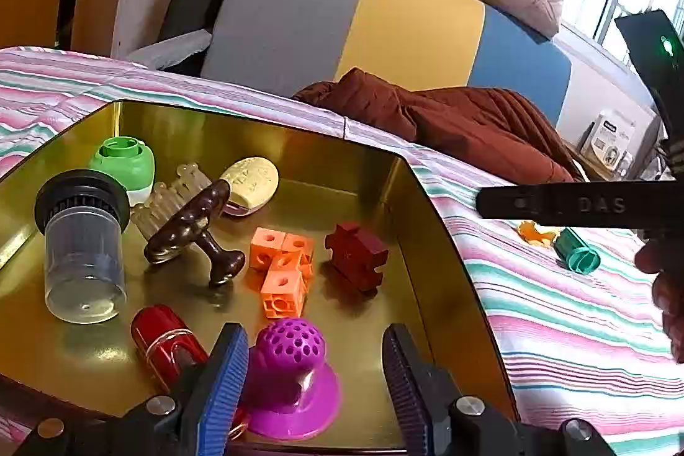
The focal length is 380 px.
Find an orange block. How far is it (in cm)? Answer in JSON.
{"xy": [265, 243], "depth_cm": 24.0}
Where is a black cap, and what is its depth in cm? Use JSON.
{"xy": [76, 187], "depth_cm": 17.0}
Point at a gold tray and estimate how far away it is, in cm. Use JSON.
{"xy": [66, 372], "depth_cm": 14.9}
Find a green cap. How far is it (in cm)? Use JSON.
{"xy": [576, 252], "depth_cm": 38.6}
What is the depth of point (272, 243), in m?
0.241
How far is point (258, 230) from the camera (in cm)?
25.0
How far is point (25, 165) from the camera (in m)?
0.191
